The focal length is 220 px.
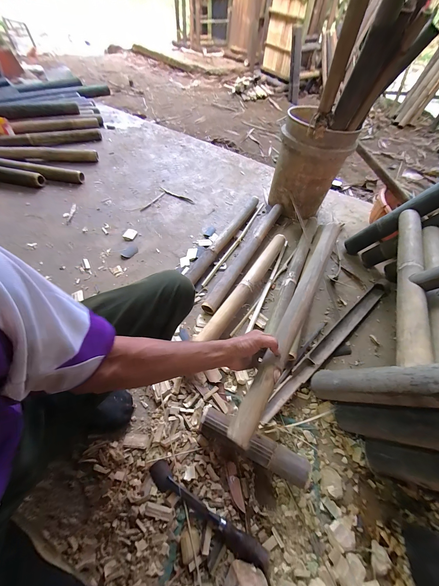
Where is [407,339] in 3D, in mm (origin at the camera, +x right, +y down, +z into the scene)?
(401, 100, 469)

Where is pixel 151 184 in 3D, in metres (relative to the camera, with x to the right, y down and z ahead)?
(-0.354, -0.558, 1.140)

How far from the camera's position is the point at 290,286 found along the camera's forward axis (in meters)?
0.770

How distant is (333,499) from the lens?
19.06 inches

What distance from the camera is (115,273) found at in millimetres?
812

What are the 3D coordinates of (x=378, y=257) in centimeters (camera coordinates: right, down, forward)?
(61.6, -13.8, 85.5)

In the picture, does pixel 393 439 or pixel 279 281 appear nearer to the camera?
pixel 393 439

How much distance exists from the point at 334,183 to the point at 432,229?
43.81 inches

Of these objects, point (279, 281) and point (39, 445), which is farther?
point (279, 281)

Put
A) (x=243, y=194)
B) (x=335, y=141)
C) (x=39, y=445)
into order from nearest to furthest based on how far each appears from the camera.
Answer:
(x=39, y=445) < (x=335, y=141) < (x=243, y=194)

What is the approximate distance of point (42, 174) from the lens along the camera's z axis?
103.6 cm

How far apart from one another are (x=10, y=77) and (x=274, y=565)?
2.919 metres

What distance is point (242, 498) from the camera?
482 mm

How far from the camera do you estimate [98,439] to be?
1.708ft

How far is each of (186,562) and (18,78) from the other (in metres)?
2.767

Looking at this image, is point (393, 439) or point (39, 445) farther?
point (393, 439)

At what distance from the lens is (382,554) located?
0.441 metres

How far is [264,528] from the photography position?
1.500ft

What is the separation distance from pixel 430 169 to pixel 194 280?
87.84 inches

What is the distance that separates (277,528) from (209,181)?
134.6 centimetres

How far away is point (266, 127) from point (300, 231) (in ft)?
5.015

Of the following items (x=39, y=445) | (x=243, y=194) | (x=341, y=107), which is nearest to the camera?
(x=39, y=445)

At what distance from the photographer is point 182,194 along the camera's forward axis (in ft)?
3.655
